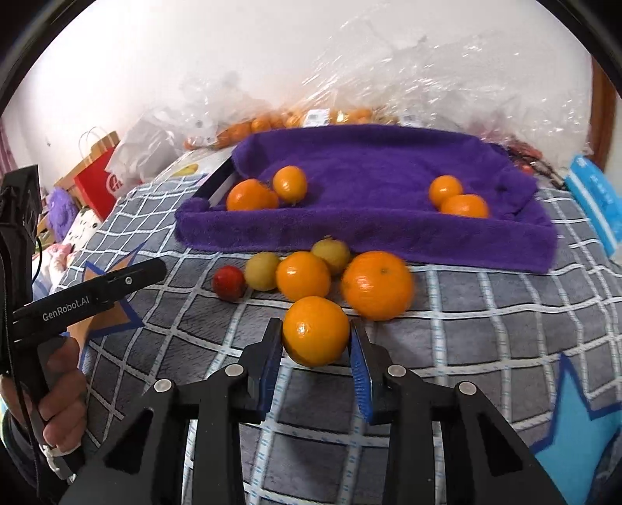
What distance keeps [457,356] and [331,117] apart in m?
0.38

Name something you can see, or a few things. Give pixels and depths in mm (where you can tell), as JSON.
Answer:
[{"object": "blue pack", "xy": [595, 194]}, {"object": "small orange", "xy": [316, 338], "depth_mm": 99}, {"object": "purple towel-lined tray", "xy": [369, 233], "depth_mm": 154}, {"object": "red fruit", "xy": [228, 282], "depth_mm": 151}]

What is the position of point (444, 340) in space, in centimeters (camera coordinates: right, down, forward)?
(7.4, 4.4, 11.9)

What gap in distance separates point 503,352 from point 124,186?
82.2cm

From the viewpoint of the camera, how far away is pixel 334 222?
0.510 feet

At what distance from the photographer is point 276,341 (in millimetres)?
96

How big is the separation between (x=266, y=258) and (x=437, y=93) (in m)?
0.33

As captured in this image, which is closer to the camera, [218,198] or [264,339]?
[264,339]

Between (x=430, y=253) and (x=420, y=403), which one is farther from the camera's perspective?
(x=430, y=253)

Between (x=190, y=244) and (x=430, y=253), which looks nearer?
(x=430, y=253)

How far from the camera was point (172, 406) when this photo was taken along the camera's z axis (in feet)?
0.17

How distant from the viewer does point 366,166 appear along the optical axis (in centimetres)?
25.6

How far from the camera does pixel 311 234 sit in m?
0.17

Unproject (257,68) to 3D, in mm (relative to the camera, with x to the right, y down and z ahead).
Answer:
(-126, -421, 376)

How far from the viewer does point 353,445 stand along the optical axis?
8.8cm

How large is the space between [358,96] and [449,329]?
0.39m

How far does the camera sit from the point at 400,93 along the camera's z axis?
28.9 cm

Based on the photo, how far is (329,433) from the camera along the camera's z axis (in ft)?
0.31
